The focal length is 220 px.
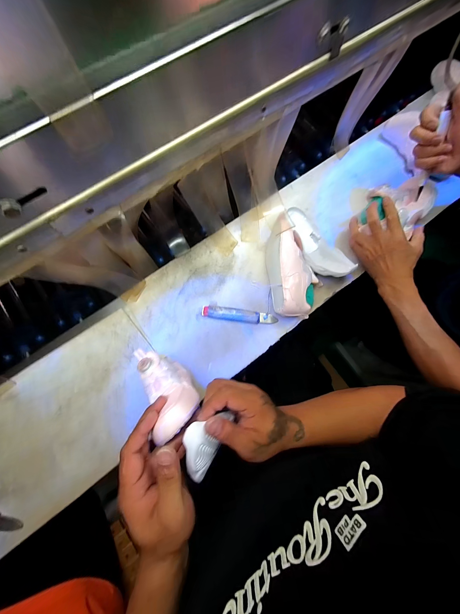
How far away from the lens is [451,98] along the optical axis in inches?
14.53

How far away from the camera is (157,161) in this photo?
12.12 inches

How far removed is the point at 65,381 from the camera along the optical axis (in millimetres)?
462

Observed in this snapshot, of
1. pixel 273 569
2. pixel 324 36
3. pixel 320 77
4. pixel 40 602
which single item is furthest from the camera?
pixel 40 602

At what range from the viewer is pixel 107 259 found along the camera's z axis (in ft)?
1.33

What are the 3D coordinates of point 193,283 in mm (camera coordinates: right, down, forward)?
(-85, -55, 512)

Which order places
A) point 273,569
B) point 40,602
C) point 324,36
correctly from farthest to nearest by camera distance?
point 40,602 → point 324,36 → point 273,569

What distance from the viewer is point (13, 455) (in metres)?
0.43

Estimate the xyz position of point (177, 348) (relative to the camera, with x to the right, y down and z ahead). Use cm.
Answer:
(-11.4, 9.1, 47.6)

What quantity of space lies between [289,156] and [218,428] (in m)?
0.72

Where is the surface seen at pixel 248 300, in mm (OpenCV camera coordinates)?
(42, -15, 504)

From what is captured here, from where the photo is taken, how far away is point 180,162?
13.07 inches

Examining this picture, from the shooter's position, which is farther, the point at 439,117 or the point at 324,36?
the point at 439,117

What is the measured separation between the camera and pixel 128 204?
333mm

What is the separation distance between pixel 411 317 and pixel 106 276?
59.8 cm

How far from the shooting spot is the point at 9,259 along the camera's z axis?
0.947 ft

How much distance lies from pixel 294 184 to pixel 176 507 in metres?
0.67

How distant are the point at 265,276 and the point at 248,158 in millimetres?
233

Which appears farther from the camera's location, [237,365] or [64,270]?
[237,365]

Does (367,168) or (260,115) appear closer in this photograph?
(260,115)

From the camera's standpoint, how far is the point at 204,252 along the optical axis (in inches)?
20.79

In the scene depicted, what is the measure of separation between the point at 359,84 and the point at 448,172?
10.07 inches

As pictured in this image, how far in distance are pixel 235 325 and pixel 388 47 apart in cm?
60.5
